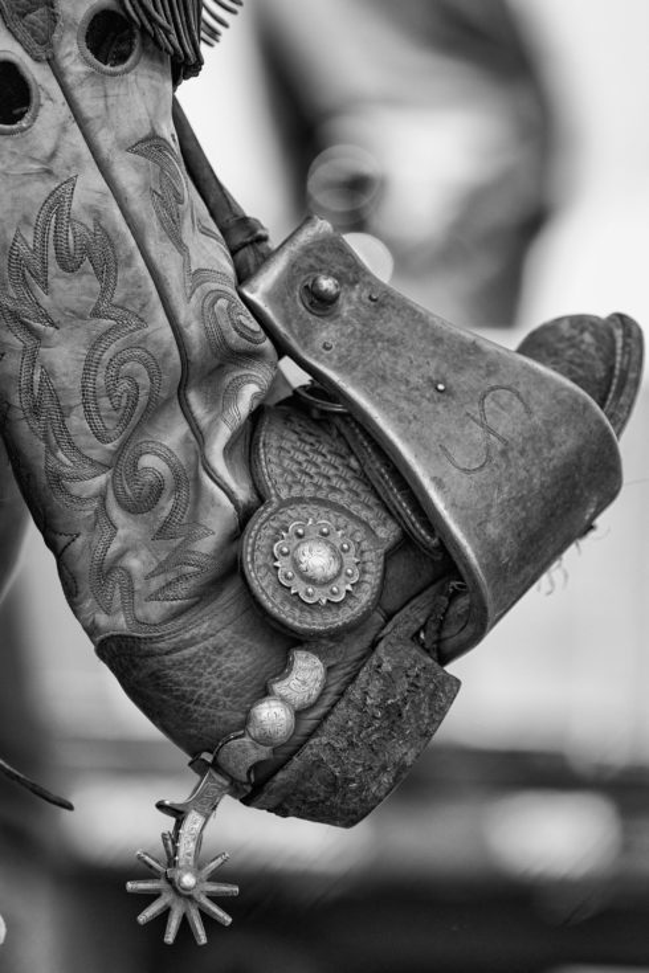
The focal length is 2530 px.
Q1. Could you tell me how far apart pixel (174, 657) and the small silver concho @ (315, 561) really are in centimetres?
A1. roughly 7.9 cm

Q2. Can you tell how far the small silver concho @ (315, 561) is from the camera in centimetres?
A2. roughly 114.1 cm

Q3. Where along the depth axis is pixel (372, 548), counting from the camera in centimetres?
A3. roughly 115.9 cm

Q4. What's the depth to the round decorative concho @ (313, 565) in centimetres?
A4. roughly 114.0 cm

